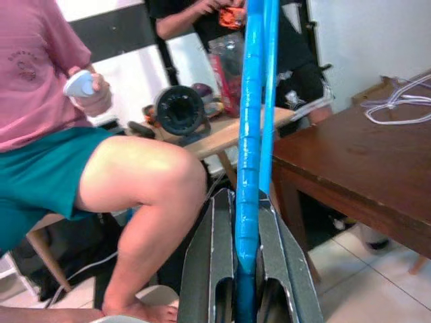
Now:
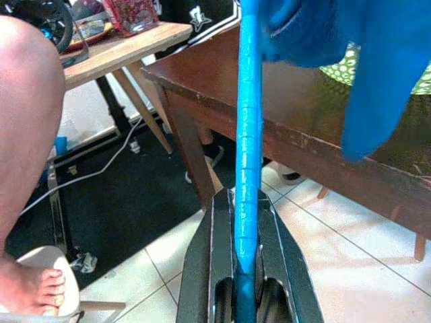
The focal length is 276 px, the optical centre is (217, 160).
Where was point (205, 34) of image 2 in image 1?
[298, 112]
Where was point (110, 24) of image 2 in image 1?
[221, 105]
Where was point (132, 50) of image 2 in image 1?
hidden
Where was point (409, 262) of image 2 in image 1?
out of view
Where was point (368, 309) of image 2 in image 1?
out of view
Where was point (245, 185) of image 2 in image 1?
moved
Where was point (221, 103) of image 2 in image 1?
[345, 189]
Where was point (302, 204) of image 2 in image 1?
[390, 277]
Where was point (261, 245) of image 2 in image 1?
on the gripper
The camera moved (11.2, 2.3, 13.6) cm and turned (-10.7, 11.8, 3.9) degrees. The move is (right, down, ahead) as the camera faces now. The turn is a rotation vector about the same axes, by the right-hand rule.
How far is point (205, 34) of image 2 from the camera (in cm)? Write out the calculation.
Same point in image 1: (298, 112)
Lens distortion: small
Corrected for the turn = (298, 112) rotated by (10.7, -11.8, -3.9) degrees = (236, 56)
Disparity in x = 236 - 205 = 31 px
Pixels from centre = 236 - 217 = 19 px
Depth = (focal length × move right - pixels from centre × move ahead) / disparity = (276 × 11.2 - 19 × 13.6) / 31 = (3091.2 - 258.4) / 31 = 2832.8 / 31 = 91.4 cm
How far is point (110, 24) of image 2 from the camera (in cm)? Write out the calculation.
Same point in image 1: (221, 105)
Lens distortion: small
Corrected for the turn = (221, 105) rotated by (10.7, -11.8, -3.9) degrees = (156, 49)
Disparity in x = 156 - 110 = 46 px
Pixels from centre = 156 - 217 = -61 px
Depth = (focal length × move right - pixels from centre × move ahead) / disparity = (276 × 11.2 - (-61) × 13.6) / 46 = (3091.2 - (-829.6)) / 46 = 3920.8 / 46 = 85.2 cm
